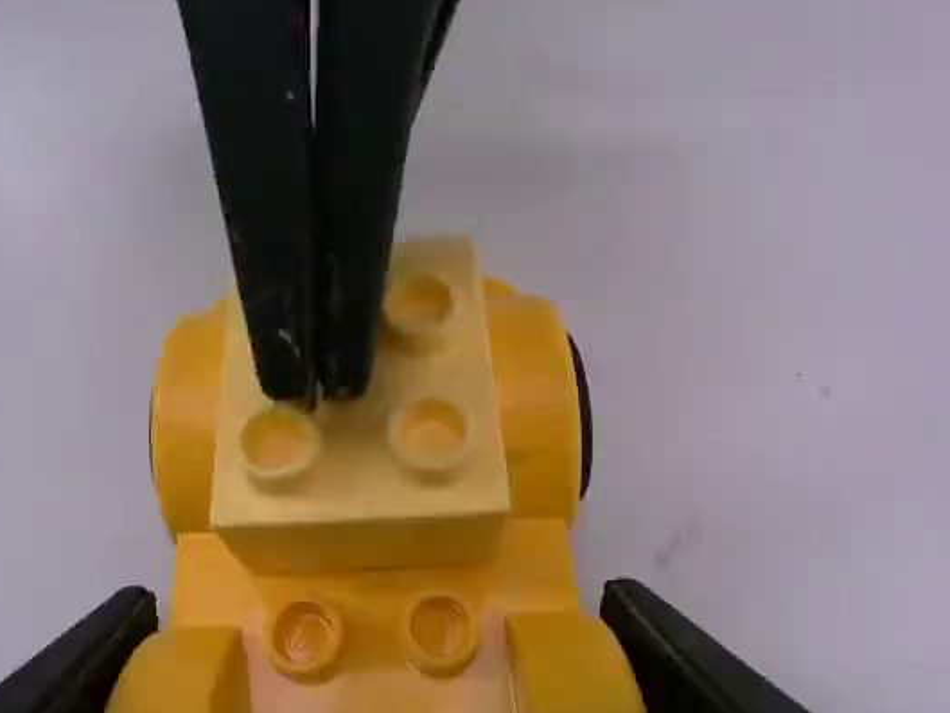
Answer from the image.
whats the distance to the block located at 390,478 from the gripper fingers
0.030 m

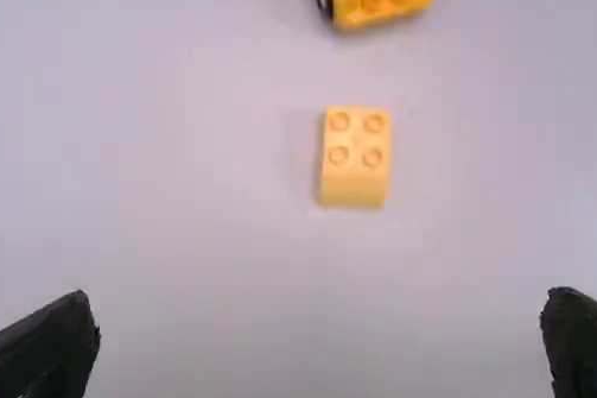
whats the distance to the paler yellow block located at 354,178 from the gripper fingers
0.125 m

